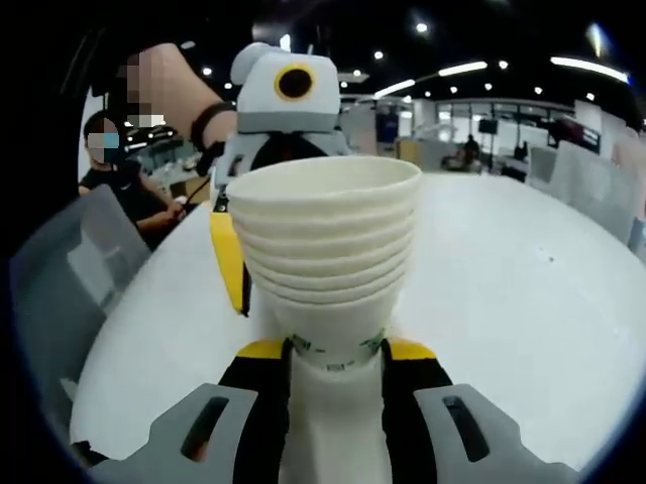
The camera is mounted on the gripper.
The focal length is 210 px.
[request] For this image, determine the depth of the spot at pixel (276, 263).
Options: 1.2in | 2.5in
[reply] 2.5in
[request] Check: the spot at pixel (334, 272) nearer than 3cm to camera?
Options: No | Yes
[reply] No
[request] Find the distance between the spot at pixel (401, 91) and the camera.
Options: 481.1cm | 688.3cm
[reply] 481.1cm
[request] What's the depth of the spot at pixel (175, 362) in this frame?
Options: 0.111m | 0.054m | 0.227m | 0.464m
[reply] 0.111m
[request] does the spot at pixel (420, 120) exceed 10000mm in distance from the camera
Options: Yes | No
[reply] No
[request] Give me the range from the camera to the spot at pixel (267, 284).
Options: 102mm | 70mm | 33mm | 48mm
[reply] 70mm
